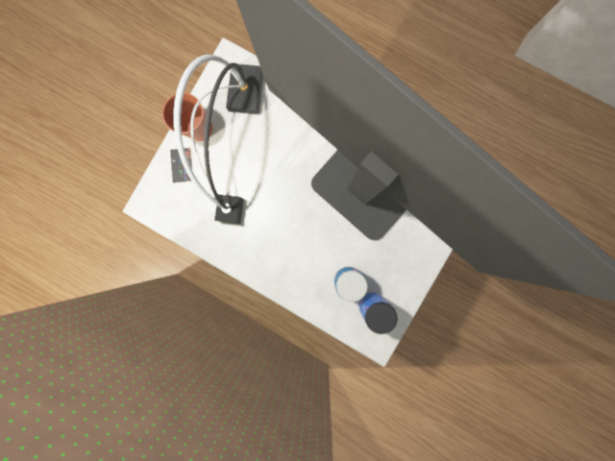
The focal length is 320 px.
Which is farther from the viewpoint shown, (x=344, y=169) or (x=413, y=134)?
(x=344, y=169)

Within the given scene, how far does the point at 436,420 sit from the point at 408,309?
889 millimetres

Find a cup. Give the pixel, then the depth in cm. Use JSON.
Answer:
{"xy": [186, 116], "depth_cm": 77.8}

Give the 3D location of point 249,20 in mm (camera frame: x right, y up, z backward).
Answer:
(-78, 282, -433)

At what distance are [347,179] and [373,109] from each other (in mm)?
394

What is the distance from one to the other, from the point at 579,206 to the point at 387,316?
1225 mm

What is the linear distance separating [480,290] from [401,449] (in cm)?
74.7

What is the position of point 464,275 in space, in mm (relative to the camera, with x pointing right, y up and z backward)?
(661, -188, -1356)

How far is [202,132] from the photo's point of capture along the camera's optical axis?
2.424ft

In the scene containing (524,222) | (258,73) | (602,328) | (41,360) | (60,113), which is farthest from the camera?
(60,113)

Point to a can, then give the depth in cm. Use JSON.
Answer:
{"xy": [378, 313], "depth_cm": 64.9}

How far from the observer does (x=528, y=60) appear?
4.426 feet

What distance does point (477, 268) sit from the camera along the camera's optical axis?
61.4 centimetres

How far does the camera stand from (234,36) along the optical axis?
4.688 feet

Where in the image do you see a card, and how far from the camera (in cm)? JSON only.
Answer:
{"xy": [179, 167], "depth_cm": 80.1}

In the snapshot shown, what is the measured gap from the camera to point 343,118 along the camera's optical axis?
0.477 metres

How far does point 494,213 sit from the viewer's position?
37.2cm

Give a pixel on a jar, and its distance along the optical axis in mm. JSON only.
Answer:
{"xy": [350, 283], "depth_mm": 677}

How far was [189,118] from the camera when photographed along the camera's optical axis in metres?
0.790

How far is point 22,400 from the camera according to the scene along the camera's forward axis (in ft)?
1.646

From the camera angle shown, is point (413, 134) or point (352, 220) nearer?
point (413, 134)
